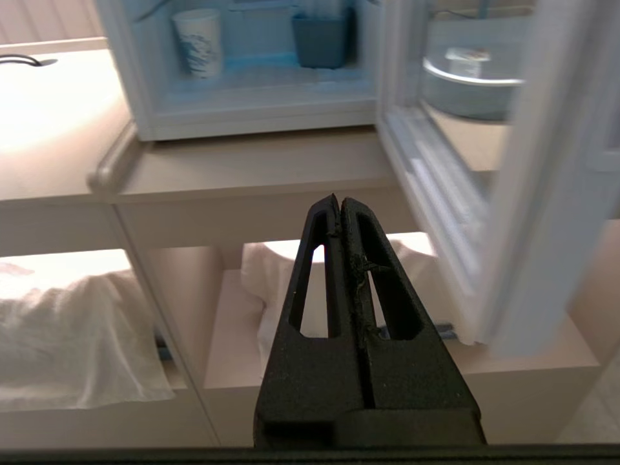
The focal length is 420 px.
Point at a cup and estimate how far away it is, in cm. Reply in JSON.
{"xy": [196, 21], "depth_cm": 62.2}
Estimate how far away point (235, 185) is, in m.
0.53
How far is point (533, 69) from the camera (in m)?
0.18
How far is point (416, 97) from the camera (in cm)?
49.8
